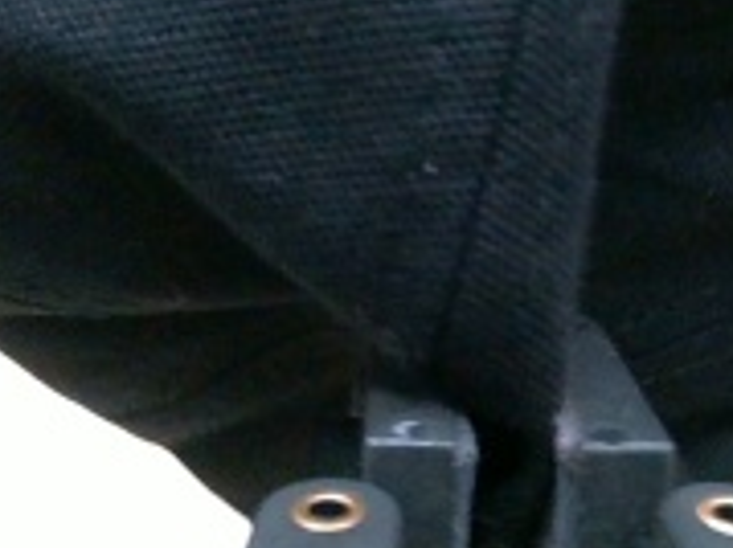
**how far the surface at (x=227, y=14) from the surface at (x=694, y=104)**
7 cm

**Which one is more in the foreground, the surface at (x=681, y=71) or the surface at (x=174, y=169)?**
the surface at (x=174, y=169)

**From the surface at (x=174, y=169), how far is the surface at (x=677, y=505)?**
5 cm

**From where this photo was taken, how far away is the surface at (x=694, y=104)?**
12 cm

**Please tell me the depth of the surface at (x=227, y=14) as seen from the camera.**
8 cm

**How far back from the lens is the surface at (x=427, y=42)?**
7 cm

